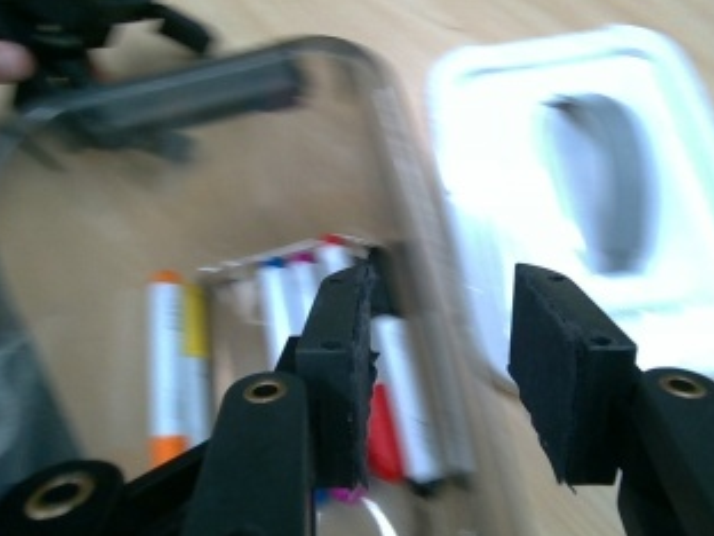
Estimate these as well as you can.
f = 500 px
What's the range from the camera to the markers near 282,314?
around 0.270 metres
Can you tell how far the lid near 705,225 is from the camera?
around 0.263 metres
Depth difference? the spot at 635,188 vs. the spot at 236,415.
around 0.180 metres
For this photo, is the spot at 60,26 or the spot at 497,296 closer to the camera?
the spot at 497,296
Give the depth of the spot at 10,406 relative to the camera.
around 0.315 metres
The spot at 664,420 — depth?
around 0.058 metres
